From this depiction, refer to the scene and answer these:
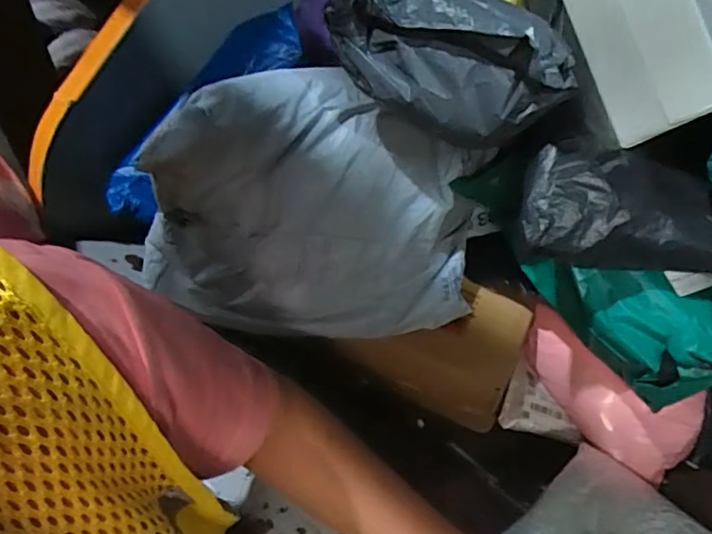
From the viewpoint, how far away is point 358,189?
1.886 feet

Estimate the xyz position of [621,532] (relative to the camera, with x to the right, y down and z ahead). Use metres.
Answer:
(0.234, 0.235, 0.498)

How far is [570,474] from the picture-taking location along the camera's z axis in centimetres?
55.4

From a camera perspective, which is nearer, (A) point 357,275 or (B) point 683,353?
(B) point 683,353

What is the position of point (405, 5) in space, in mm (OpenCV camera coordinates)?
(39, -204, 440)

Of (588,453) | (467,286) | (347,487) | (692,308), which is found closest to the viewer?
(347,487)

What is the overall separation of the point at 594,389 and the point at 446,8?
44.3cm

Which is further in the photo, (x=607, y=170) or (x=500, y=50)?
(x=607, y=170)

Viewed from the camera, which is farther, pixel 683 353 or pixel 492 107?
pixel 683 353

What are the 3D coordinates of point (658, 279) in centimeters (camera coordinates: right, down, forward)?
(28.1, 1.2, 52.4)

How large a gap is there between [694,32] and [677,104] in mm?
53

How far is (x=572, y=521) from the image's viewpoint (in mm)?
493

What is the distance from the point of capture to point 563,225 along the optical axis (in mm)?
461

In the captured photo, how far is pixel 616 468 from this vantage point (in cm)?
59.9

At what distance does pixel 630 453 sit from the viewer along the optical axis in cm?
61.5

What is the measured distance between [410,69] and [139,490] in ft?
1.20

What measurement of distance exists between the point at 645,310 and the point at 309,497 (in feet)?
1.13

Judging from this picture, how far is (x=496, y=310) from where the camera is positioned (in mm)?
651

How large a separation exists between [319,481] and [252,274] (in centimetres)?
26.3

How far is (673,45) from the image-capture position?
426 millimetres

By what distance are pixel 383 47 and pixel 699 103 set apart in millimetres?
253

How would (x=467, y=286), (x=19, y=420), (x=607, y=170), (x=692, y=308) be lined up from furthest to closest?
(x=467, y=286) → (x=692, y=308) → (x=607, y=170) → (x=19, y=420)

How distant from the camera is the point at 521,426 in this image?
66.3cm
